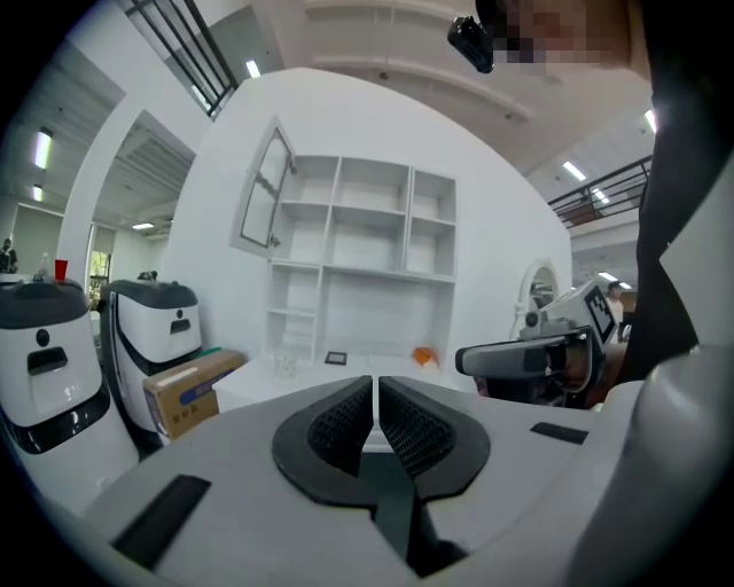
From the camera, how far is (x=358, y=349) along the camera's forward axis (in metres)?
1.07

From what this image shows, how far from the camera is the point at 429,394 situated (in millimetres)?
80

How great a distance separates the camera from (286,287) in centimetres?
101.6

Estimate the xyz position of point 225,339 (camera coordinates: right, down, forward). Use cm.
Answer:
(-105.2, 33.7, 102.0)

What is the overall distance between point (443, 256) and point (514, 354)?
968mm

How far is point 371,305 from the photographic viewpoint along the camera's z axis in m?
1.08

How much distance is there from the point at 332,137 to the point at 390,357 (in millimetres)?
1669

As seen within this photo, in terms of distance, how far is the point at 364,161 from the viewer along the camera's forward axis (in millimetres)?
844

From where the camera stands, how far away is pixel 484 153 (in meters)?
1.17

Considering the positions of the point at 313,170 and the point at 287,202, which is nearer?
the point at 287,202

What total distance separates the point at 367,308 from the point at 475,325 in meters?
0.80

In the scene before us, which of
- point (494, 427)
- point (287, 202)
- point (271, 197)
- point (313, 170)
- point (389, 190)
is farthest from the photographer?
point (389, 190)

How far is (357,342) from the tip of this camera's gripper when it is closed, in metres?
1.00

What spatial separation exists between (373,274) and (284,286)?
542 mm

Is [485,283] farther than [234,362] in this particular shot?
Yes

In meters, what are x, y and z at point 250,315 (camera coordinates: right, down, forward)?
(-0.819, 0.153, 1.043)

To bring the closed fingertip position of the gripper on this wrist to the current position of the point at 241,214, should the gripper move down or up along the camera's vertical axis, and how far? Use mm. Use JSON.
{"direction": "up", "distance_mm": 351}

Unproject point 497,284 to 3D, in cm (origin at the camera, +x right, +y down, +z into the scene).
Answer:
(96.7, -6.6, 116.3)

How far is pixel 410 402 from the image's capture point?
0.08 metres

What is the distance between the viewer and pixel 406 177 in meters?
0.90

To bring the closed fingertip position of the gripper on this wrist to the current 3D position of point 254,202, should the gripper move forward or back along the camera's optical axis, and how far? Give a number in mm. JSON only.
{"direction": "forward", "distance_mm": 483}

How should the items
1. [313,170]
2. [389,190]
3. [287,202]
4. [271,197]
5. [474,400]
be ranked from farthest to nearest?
1. [389,190]
2. [313,170]
3. [287,202]
4. [271,197]
5. [474,400]

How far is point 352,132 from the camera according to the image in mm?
1072

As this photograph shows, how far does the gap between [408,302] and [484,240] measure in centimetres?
77.4

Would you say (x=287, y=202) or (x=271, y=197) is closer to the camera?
(x=271, y=197)

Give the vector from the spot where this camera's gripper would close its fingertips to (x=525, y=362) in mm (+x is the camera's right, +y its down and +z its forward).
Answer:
(121, 5, 1)

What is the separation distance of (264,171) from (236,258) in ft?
2.34
